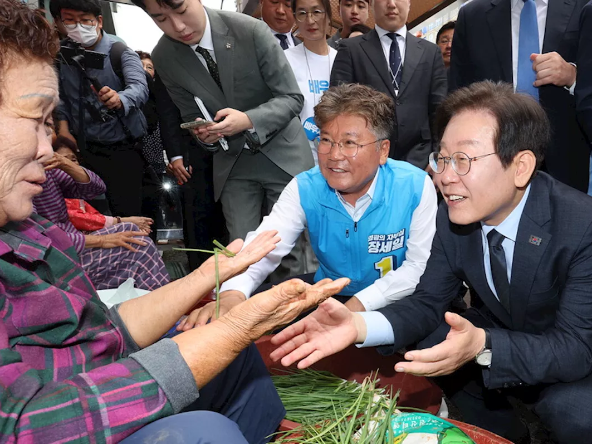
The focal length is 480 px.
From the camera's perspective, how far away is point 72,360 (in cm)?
105

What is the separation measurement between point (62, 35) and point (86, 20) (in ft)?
0.94

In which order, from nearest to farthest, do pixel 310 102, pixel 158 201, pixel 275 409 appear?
1. pixel 275 409
2. pixel 310 102
3. pixel 158 201

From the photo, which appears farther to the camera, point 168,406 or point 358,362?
point 358,362

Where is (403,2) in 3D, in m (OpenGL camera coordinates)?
(0.63, 1.28, -2.82)

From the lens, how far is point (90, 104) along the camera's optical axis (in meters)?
3.17

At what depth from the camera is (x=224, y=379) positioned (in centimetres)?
131

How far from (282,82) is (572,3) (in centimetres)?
143

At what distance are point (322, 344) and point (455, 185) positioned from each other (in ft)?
2.14

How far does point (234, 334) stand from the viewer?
1.05 m

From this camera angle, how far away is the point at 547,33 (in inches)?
91.3

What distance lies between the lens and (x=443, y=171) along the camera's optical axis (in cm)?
157

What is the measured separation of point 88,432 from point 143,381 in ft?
0.40

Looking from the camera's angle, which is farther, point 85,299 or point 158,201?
point 158,201

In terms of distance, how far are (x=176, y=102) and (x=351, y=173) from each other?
135cm

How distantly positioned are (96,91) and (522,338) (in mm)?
2896

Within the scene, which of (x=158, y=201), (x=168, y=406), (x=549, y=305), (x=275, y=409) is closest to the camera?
(x=168, y=406)

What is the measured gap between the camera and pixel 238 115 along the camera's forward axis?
2.42 meters

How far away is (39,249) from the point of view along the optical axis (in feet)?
3.53

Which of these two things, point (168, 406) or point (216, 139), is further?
point (216, 139)

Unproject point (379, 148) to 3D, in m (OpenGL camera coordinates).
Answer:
(0.37, 0.32, -2.13)

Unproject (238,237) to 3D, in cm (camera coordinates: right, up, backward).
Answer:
(-34, -9, -281)

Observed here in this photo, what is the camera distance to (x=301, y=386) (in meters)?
1.55
